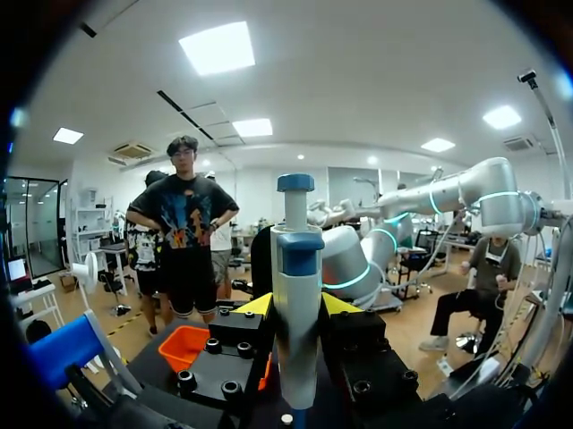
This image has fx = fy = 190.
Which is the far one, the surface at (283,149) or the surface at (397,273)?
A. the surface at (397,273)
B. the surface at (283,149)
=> B
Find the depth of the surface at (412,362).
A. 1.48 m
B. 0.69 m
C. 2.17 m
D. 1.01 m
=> D
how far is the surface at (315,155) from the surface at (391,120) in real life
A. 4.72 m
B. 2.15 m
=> B
